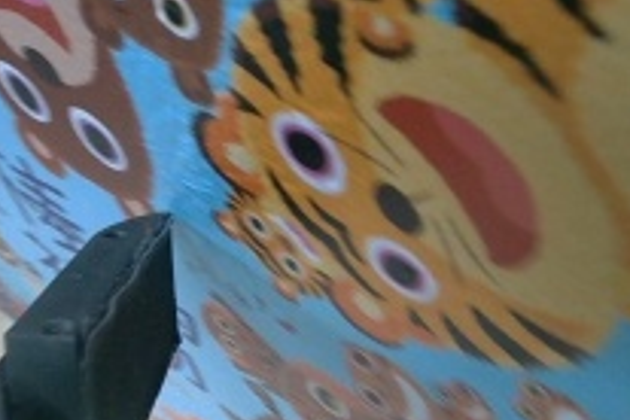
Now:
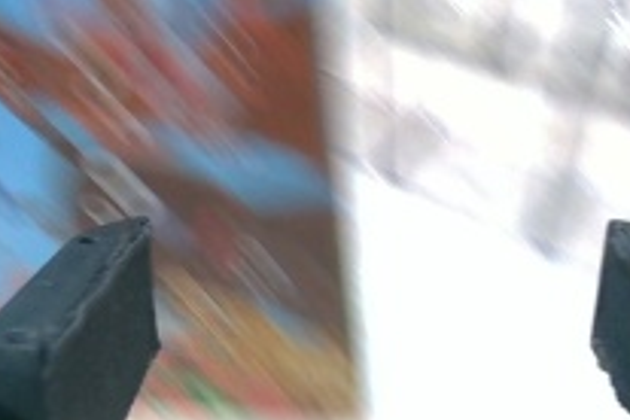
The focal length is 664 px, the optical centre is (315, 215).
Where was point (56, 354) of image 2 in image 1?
on the gripper
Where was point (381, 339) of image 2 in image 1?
out of view
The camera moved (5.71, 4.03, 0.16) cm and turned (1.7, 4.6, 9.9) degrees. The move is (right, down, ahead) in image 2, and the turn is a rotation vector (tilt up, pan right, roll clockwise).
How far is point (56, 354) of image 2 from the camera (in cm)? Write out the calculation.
Same point in image 1: it moves with the camera, so can't triangulate
Estimated depth ≈ 6.6 cm
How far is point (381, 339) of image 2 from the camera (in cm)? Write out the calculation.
Same point in image 1: out of view, so can't triangulate
Estimated depth ≈ 25.9 cm
